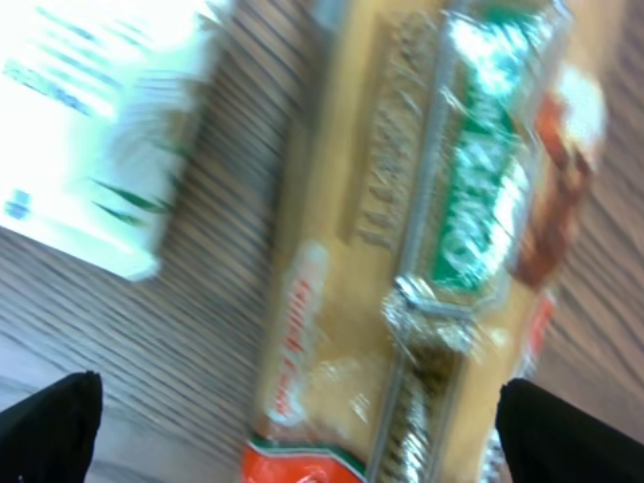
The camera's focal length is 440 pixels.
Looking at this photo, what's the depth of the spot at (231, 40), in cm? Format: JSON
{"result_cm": 12.3}
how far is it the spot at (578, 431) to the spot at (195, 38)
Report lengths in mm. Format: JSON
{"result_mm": 110}
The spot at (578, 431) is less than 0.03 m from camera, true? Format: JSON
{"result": false}
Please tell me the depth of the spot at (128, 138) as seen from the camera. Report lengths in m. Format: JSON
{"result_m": 0.106}
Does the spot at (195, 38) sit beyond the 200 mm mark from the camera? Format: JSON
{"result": false}
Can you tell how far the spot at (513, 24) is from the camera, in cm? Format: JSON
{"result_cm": 9.9}
